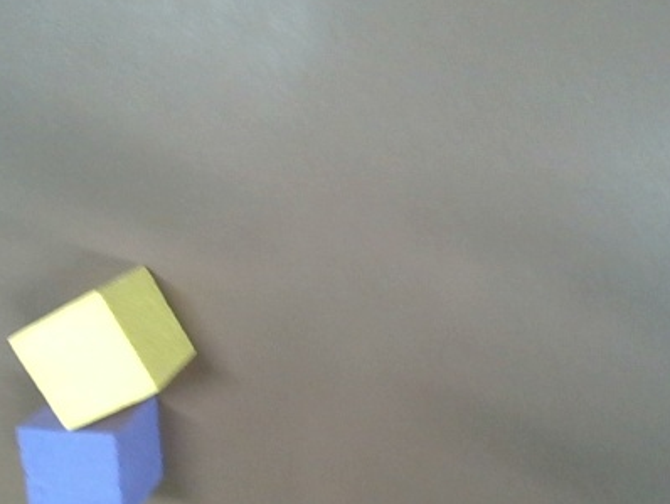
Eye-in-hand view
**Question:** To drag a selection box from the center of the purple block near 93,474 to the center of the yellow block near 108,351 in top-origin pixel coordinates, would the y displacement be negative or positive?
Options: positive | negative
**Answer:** negative

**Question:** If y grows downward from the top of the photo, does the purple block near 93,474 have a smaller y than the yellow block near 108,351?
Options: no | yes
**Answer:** no

